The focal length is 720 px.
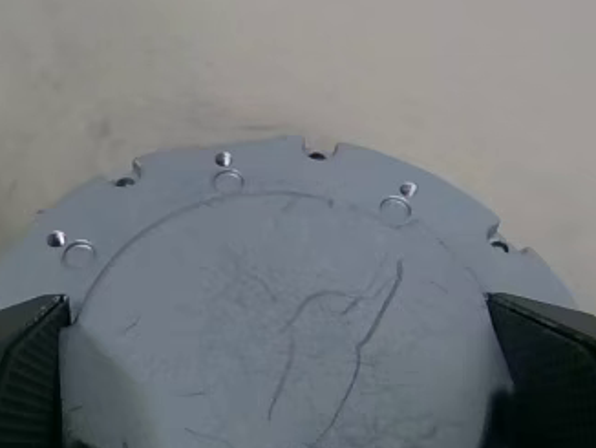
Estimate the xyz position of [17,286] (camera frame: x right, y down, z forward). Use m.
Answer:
(-0.040, 0.009, 0.100)

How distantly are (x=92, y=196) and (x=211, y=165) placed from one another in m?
0.020

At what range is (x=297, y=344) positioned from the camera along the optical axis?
93mm

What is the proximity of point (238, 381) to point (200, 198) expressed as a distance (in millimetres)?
33

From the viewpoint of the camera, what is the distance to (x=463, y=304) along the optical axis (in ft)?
0.330

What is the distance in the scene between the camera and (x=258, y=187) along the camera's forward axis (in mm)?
113

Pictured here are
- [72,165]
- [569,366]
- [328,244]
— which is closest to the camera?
[569,366]

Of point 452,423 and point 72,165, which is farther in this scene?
point 72,165

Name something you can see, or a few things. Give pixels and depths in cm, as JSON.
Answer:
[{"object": "lid", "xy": [282, 405], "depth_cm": 8.8}]

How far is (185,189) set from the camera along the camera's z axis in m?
0.112

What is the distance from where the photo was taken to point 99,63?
16.3 centimetres

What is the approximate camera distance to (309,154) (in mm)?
120

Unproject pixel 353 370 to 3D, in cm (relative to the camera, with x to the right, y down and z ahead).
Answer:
(0.7, 1.8, 9.2)

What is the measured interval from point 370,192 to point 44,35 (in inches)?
3.71

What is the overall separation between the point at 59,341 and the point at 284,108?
0.289 feet

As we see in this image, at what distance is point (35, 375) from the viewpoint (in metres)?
0.079

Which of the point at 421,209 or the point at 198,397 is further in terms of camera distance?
the point at 421,209

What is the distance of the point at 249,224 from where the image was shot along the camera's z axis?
0.343 ft
